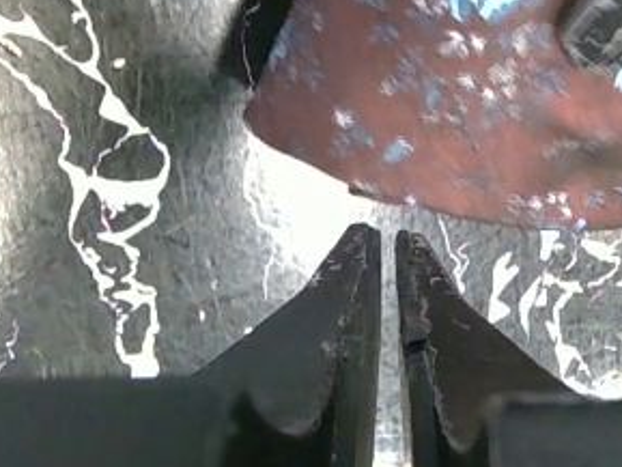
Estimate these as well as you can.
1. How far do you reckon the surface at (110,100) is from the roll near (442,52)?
Approximately 9.2 centimeters
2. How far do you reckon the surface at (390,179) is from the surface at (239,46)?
Approximately 6.4 centimeters
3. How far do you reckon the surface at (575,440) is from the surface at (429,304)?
Approximately 6.7 centimeters
